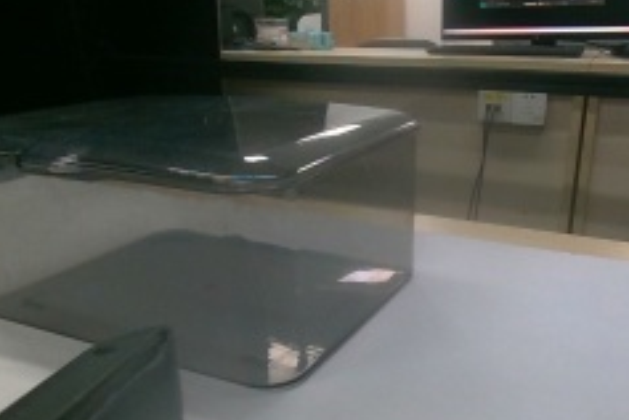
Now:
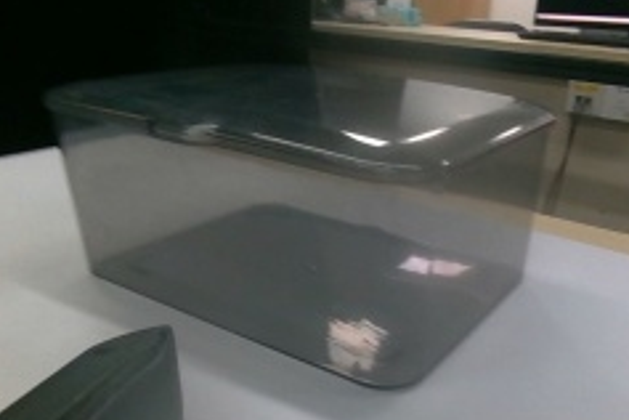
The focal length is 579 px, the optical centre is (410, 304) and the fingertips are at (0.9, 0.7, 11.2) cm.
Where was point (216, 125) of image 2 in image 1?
[77, 154]
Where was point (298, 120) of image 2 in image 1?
[163, 144]
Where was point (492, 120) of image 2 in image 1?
[361, 129]
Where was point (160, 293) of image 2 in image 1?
[57, 325]
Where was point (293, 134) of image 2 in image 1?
[156, 157]
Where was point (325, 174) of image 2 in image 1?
[185, 191]
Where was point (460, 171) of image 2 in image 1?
[316, 176]
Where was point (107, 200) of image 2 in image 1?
out of view
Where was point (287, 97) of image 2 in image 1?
[158, 123]
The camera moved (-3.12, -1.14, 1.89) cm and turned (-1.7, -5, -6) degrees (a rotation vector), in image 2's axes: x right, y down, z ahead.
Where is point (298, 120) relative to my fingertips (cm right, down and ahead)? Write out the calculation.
Match in image 1: (163, 144)
Lens distortion: small
Corrected for the turn = (163, 144) rotated by (1.7, 5, 6) degrees = (237, 109)
Parallax in x = 237 − 298 = -61 px
Pixels from centre = 237 − 410 = -173 px
Depth = (focal length × move right − pixels from centre × move ahead) ÷ parallax = (579 × (-3.12) − (-173) × 1.89) ÷ (-61) = (-1806.48 − (-326.97)) ÷ (-61) = -1479.51 ÷ (-61) = 24.3 cm
Right of the camera = (x − centre x) × depth ÷ focal length = (298 − 410) × 24.3 ÷ 579 = -4.7 cm
Down from the camera = (y − centre y) × depth ÷ focal length = (120 − 304) × 24.3 ÷ 579 = -7.7 cm
From the fingertips = (right, down, depth) − fingertips = (-4.7, -7.7, 24.3) − (0.9, 0.7, 11.2) = (-5.6, -8.4, 13.1) cm
If I closed now, would that point be between the fingertips? no
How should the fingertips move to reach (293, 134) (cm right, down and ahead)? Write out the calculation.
Match in image 1: (156, 157)
Lens distortion: small
Corrected for the turn = (156, 157) rotated by (1.7, 5, 6) degrees = (229, 121)
Parallax in x = 229 − 293 = -64 px
Pixels from centre = 229 − 410 = -181 px
Depth = (focal length × move right − pixels from centre × move ahead) ÷ parallax = (579 × (-3.12) − (-181) × 1.89) ÷ (-64) = (-1806.48 − (-342.09)) ÷ (-64) = -1464.39 ÷ (-64) = 22.9 cm
Right of the camera = (x − centre x) × depth ÷ focal length = (293 − 410) × 22.9 ÷ 579 = -4.6 cm
Down from the camera = (y − centre y) × depth ÷ focal length = (134 − 304) × 22.9 ÷ 579 = -6.7 cm
From the fingertips = (right, down, depth) − fingertips = (-4.6, -6.7, 22.9) − (0.9, 0.7, 11.2) = (-5.5, -7.4, 11.7) cm
If I closed now, would that point be between the fingertips? no
